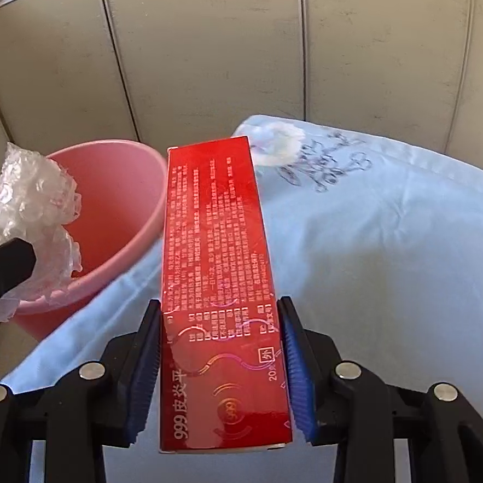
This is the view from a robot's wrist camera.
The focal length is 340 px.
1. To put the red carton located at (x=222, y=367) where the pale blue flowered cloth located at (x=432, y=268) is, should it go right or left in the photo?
right
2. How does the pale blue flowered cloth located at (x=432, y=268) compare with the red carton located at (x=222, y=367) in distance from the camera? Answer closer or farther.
farther
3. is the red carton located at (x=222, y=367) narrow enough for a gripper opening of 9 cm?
yep
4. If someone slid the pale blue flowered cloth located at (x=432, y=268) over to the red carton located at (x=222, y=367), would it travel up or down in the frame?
down
